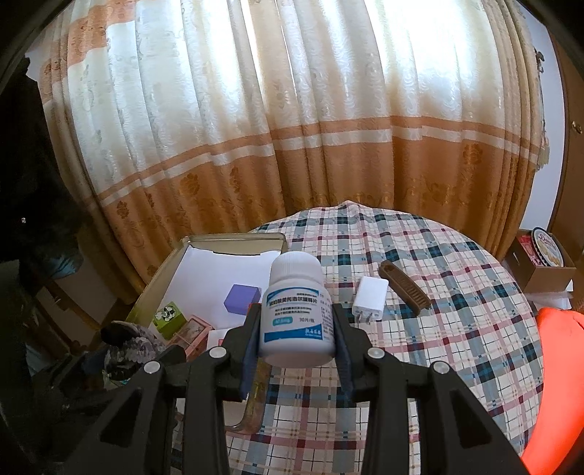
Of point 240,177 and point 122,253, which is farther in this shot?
point 122,253

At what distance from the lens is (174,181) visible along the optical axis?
2.062 feet

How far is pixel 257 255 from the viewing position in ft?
1.246

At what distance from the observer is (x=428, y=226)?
36.9 centimetres

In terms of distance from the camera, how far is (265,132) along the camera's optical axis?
1.738 feet

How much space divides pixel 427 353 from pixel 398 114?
0.557 m

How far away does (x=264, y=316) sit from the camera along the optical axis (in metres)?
0.098

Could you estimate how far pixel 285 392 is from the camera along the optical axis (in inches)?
8.02

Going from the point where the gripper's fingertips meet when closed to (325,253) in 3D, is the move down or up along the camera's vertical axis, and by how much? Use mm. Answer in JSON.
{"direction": "up", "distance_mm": 33}

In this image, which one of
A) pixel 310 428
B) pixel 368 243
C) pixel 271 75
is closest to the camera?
pixel 310 428

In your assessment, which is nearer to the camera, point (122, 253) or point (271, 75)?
point (271, 75)

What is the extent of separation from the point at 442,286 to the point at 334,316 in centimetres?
25.3

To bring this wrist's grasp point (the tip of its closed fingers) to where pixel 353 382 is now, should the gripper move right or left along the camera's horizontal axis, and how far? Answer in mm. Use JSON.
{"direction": "right", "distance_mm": 19}

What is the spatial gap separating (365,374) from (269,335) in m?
0.042

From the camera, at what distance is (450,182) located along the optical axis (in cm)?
57.3

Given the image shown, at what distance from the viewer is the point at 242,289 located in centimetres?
29.8

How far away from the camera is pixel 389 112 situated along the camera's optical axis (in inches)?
16.82

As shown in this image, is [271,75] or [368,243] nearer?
[368,243]

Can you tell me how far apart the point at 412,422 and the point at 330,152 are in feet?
1.881

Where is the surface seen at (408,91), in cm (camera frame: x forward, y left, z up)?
(40.7, -28.9, 40.7)

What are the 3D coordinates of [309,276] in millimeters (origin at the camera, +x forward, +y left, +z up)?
(109, -7, -12)

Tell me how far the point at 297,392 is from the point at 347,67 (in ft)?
2.085

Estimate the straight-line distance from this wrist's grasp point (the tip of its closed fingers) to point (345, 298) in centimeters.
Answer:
18.0

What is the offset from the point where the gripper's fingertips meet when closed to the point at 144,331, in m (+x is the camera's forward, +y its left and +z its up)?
(0.004, 0.114, -0.023)

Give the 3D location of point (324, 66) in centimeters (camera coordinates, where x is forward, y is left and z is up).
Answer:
(40.0, -7.2, 44.4)

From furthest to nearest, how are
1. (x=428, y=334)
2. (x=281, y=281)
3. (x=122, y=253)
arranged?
(x=122, y=253) → (x=428, y=334) → (x=281, y=281)

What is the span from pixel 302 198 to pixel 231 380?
614 millimetres
